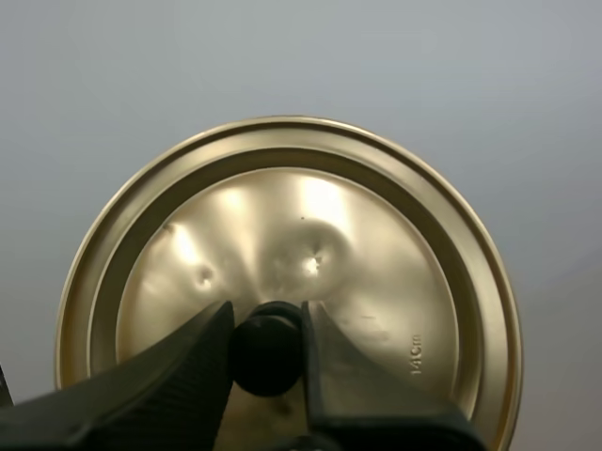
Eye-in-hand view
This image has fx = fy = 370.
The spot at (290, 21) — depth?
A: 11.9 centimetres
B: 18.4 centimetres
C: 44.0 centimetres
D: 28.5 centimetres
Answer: C
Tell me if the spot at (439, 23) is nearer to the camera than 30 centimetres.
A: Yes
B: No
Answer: B
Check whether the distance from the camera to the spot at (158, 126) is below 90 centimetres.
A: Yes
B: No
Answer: A
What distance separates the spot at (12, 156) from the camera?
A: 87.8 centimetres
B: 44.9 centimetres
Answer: B
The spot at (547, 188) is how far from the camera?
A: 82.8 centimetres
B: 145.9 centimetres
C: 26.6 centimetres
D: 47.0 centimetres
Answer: D
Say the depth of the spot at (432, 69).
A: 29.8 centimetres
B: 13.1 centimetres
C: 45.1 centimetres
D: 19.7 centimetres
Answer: C
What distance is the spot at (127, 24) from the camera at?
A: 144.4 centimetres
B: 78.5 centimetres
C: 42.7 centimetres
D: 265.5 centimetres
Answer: C
